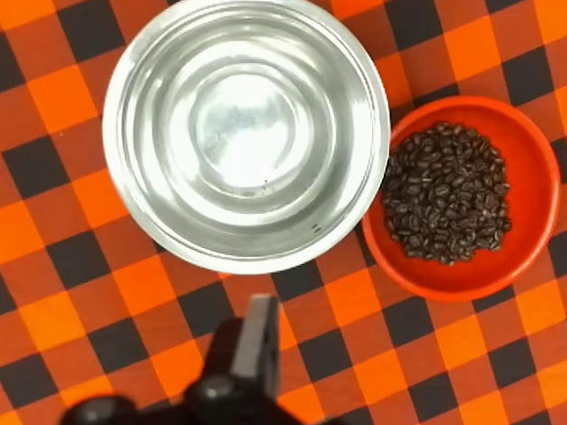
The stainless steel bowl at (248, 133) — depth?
roughly 48 centimetres

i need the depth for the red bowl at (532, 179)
roughly 53 centimetres

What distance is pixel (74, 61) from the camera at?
roughly 52 centimetres

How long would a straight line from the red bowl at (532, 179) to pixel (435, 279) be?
roughly 11 centimetres

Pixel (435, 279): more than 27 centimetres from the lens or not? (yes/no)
yes

